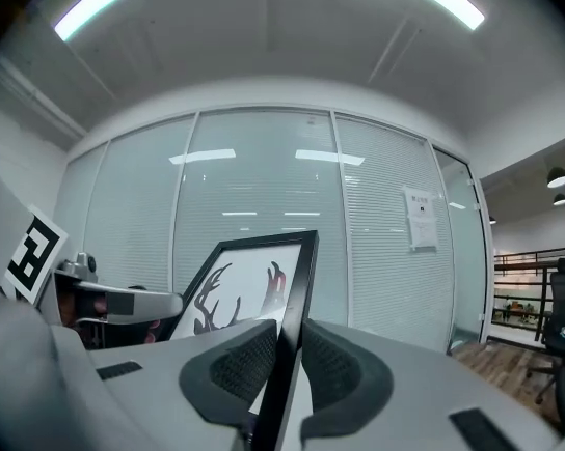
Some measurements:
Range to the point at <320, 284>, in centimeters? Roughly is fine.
The point at <320, 284> sits about 90 centimeters away.
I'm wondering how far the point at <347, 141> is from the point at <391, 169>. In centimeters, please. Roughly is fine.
About 43 centimeters.
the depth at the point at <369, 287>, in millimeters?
About 901 millimeters.
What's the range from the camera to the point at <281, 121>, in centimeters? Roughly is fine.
The point at <281, 121> sits about 115 centimeters away.
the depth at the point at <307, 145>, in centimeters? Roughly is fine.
Estimated at 111 centimeters.
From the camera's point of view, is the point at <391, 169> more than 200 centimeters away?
no
